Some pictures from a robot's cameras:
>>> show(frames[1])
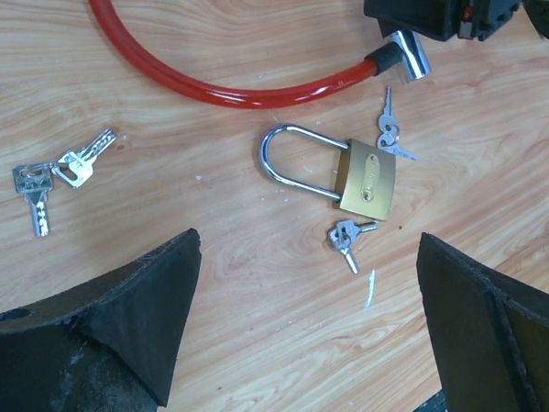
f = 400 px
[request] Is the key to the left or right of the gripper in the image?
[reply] left
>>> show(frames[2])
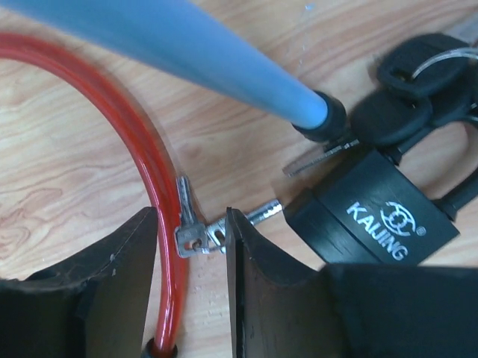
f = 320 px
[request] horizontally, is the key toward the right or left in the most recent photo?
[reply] right
